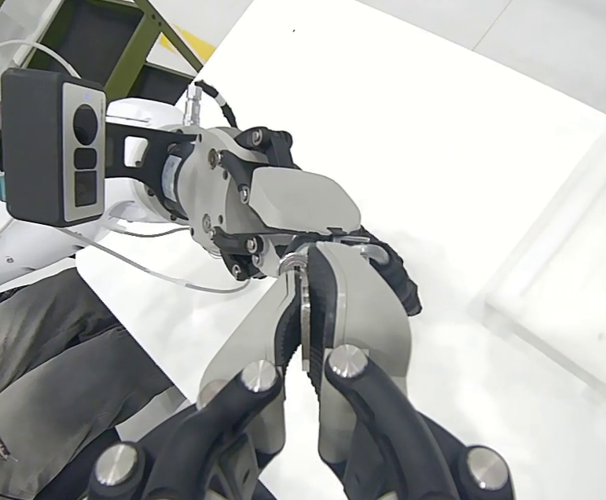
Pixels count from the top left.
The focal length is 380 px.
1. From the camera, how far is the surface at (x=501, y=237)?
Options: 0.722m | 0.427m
0.427m
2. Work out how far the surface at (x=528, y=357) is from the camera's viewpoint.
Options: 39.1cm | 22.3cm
39.1cm
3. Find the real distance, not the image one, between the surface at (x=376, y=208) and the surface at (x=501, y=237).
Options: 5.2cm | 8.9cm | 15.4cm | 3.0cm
15.4cm
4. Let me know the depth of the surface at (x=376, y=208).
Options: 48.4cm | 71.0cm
48.4cm
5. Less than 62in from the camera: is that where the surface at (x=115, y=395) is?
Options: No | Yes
Yes
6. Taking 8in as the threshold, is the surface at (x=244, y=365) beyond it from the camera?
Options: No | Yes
No
